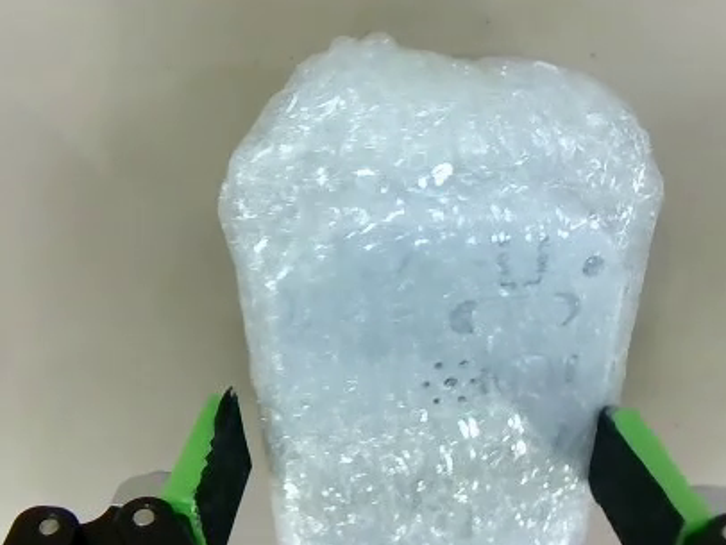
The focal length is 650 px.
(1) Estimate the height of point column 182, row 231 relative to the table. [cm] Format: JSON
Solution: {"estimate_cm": 0.0}
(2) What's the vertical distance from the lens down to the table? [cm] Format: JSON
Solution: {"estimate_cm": 16.0}
